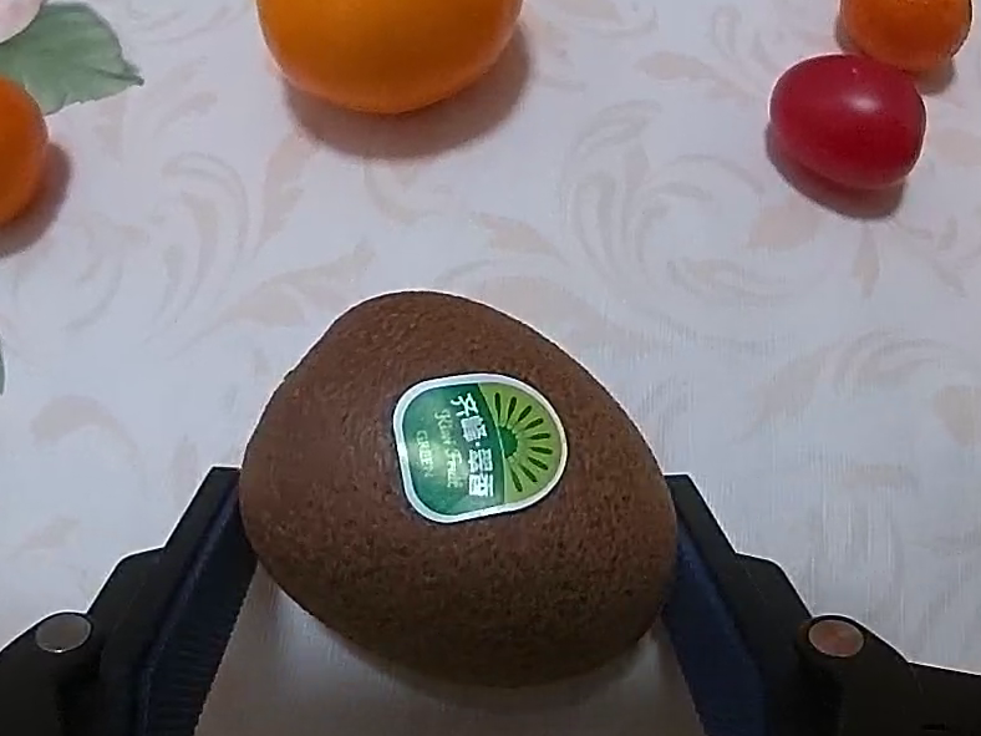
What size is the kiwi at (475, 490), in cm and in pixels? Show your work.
Real size ≈ 4.8 cm
Opposite edges: (363, 649), (570, 357)
Size in pixels = sqrt((570 - 363)^2 + (649 - 357)^2) = 358 px
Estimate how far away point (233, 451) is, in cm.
13.6
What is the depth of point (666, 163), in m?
0.160
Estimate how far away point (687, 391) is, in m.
0.136
